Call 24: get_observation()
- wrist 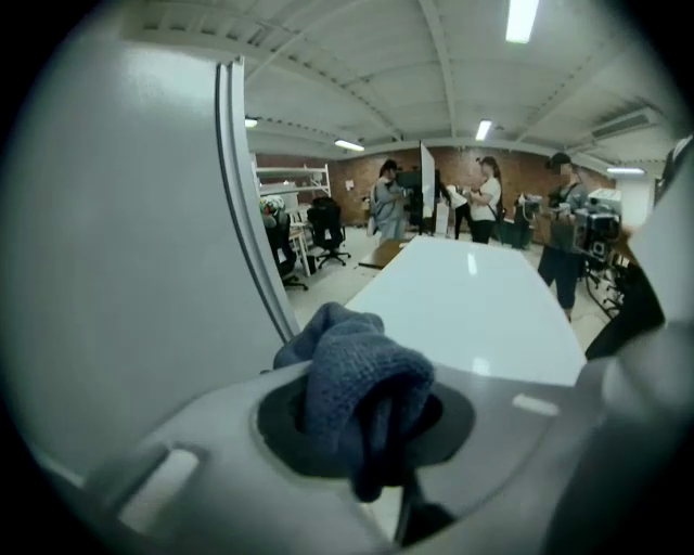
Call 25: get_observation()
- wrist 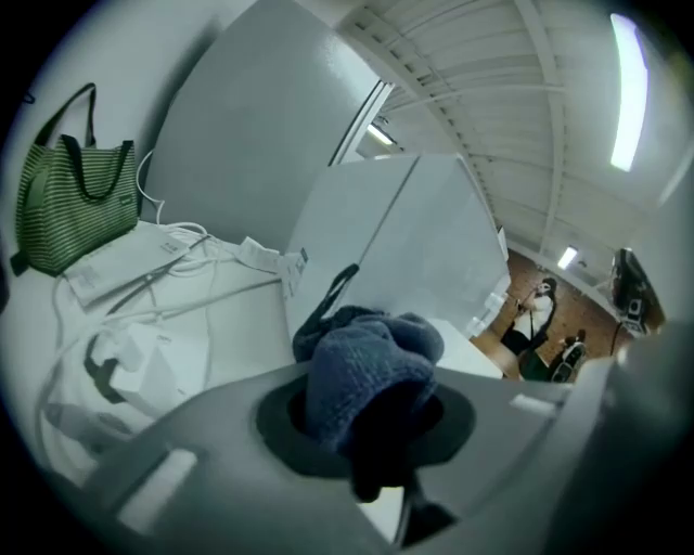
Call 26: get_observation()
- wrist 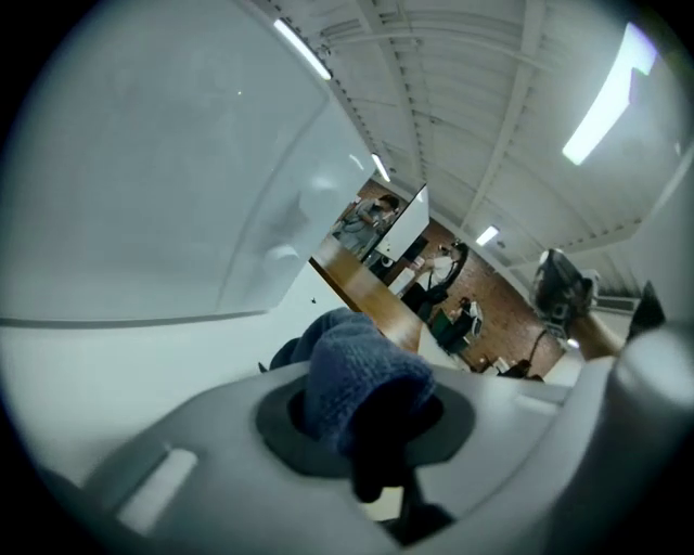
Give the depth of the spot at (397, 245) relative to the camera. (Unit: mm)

about 2163 mm

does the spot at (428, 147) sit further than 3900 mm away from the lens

nope

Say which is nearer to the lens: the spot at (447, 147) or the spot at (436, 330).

the spot at (447, 147)

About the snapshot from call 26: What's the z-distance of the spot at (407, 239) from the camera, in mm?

about 2295 mm

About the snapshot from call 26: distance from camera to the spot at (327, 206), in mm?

about 174 mm

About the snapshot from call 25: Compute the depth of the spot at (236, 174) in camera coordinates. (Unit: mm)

about 340 mm

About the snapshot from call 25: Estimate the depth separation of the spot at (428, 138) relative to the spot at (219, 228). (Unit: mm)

about 1782 mm

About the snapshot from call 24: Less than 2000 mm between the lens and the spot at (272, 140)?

nope

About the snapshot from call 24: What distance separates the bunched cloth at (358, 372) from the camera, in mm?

about 59 mm

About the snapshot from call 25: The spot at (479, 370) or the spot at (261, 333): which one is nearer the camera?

the spot at (261, 333)

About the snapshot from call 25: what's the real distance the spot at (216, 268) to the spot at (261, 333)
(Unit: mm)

about 171 mm

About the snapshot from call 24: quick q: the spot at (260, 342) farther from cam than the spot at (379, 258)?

nope

